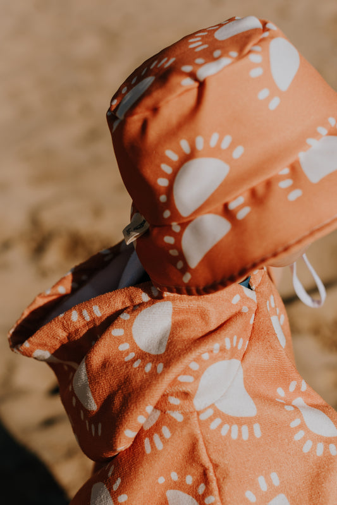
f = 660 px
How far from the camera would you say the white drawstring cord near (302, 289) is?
Roughly 0.560 m from the viewpoint.
